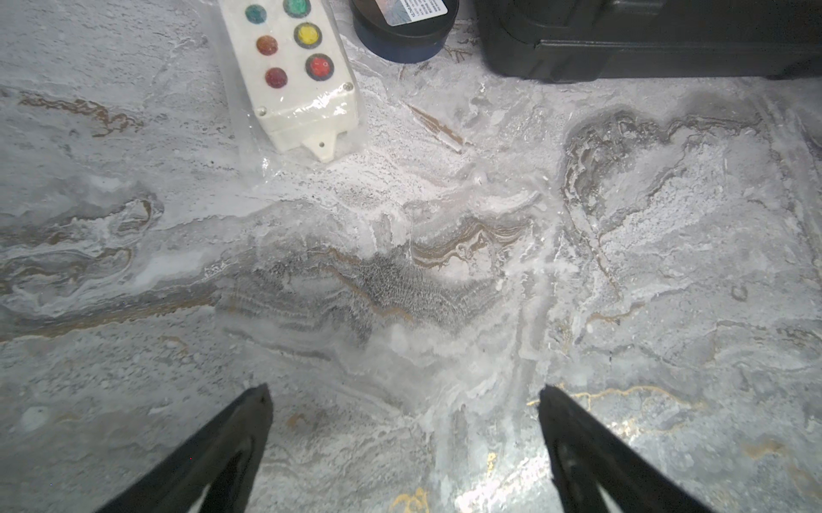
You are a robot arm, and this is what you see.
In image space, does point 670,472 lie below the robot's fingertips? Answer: Yes.
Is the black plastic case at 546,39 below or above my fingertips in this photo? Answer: Above.
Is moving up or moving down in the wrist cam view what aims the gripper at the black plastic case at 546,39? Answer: Up.
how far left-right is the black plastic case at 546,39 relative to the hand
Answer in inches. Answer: Right by 3.6 inches.
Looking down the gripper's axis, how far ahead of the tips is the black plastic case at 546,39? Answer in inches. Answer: Approximately 6.2 inches.
